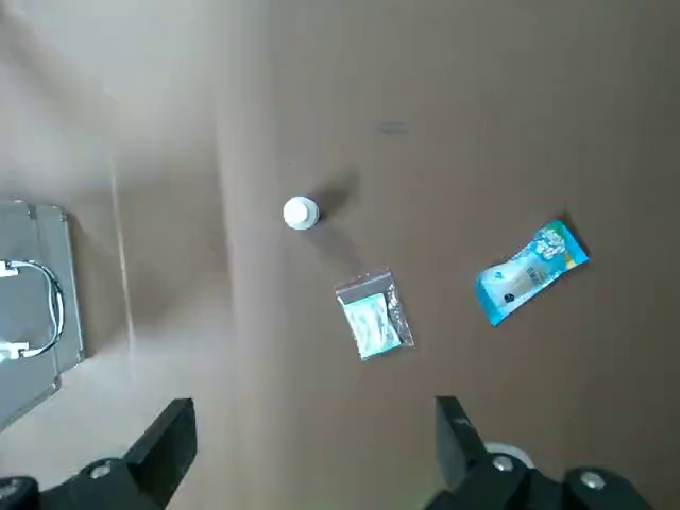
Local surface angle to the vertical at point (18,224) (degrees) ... 0
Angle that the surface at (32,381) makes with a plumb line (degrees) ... 7
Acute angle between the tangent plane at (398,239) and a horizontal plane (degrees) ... 0
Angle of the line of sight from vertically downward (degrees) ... 5
